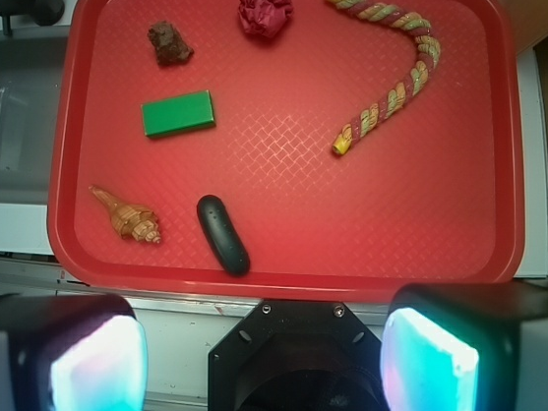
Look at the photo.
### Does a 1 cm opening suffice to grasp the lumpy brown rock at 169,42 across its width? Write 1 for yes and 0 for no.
0

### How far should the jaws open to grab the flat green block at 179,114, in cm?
Approximately 3.0 cm

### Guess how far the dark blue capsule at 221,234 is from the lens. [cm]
Approximately 25.8 cm

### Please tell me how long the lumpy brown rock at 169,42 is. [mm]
Approximately 39 mm

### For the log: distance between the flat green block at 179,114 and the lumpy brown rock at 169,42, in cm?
Approximately 6.1 cm

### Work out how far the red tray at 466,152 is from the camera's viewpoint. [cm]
Approximately 28.6 cm

